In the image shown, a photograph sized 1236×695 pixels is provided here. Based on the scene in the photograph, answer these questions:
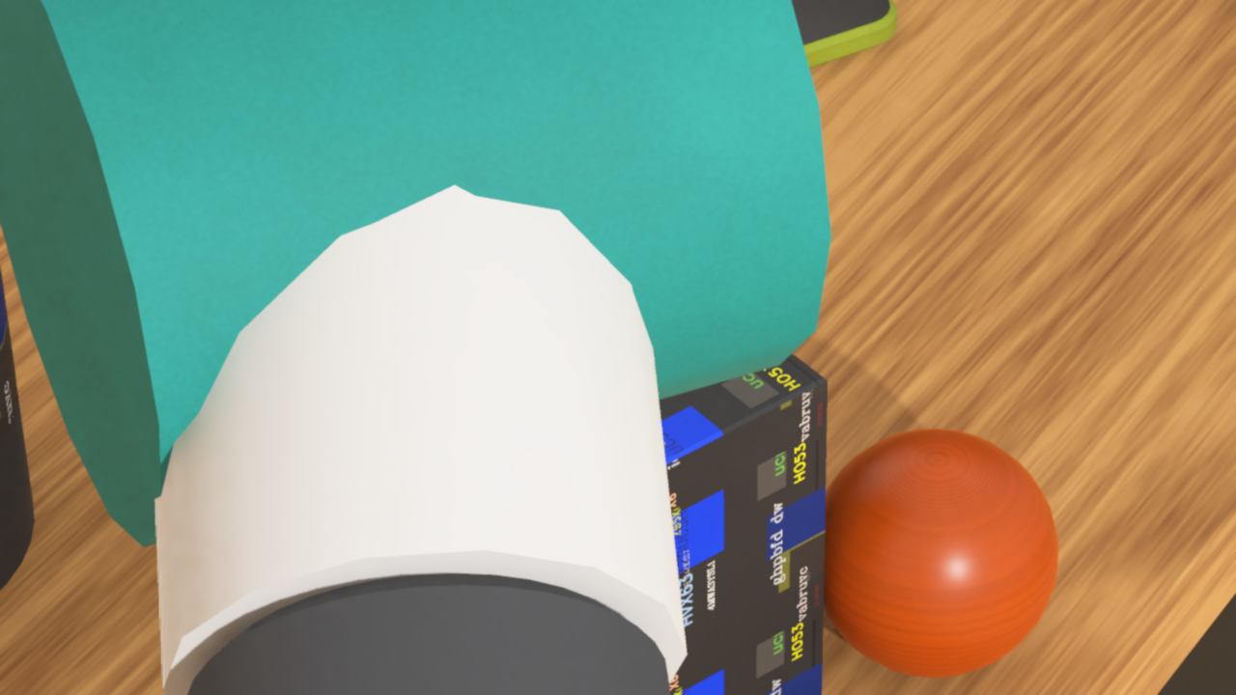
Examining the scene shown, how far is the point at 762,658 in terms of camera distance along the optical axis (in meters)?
0.949

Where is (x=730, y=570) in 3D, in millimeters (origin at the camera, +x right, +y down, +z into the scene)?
(25, 49, 925)

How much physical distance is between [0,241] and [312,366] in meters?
0.661

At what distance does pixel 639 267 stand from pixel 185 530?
0.200 feet

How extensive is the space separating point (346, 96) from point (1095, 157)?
68.0cm

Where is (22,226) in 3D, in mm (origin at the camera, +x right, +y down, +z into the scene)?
(-73, -15, 518)

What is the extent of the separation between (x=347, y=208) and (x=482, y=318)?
20mm

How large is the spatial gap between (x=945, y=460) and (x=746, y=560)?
5.5 centimetres

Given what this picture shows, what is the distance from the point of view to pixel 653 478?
47.4cm

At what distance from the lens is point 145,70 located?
18.34 inches

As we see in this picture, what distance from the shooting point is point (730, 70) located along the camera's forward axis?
0.483m

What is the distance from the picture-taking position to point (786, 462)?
917 millimetres

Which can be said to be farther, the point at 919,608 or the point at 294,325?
the point at 919,608

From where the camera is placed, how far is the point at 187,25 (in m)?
0.469

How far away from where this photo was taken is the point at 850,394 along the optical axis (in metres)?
1.057

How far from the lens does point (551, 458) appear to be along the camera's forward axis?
0.460 m

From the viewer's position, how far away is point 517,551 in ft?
1.482

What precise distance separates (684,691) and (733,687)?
0.016 meters

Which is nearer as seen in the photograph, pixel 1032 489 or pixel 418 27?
pixel 418 27

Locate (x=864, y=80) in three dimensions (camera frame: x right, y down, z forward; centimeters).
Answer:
(6.8, -7.3, 116.0)

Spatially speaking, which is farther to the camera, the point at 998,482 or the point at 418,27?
the point at 998,482
